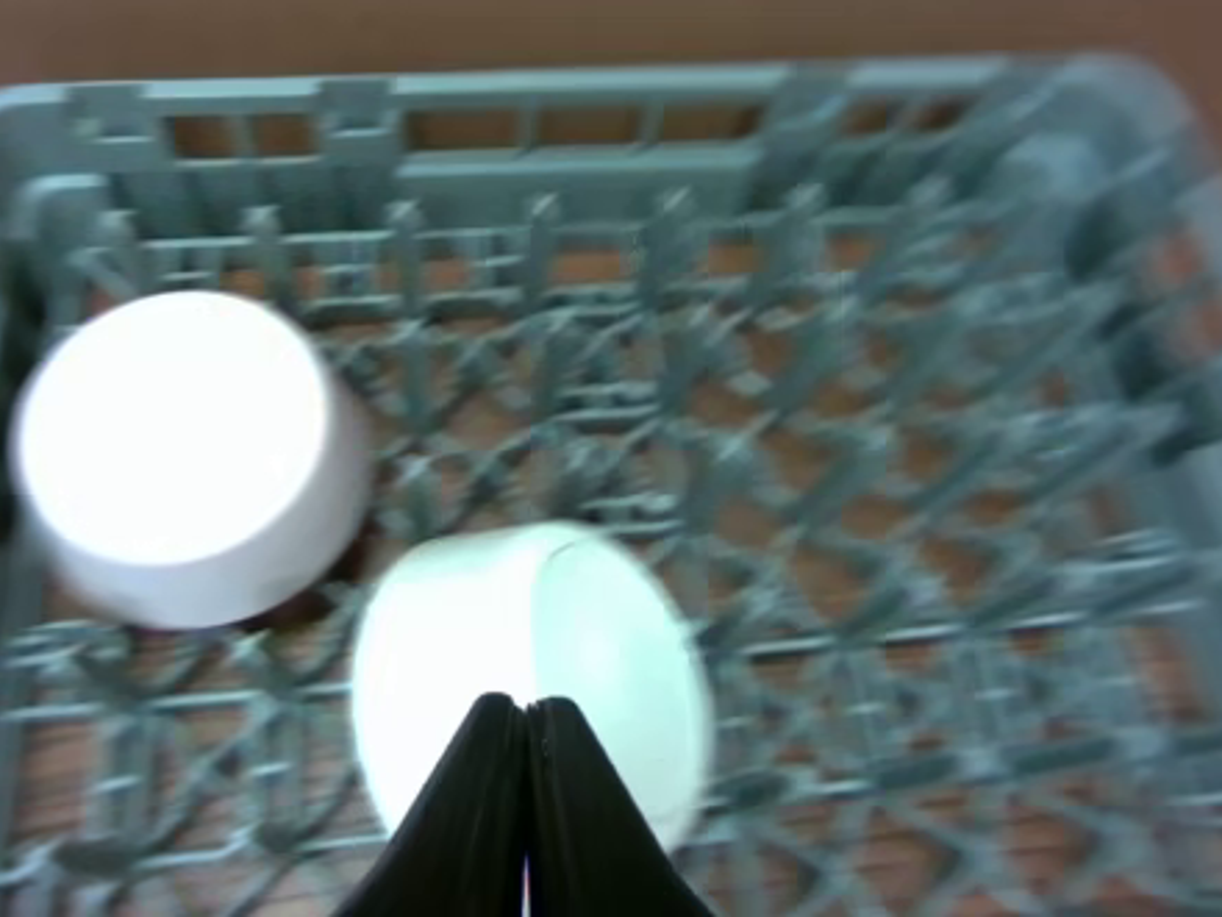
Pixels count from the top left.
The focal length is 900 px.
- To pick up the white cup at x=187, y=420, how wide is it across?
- about 10.2 cm
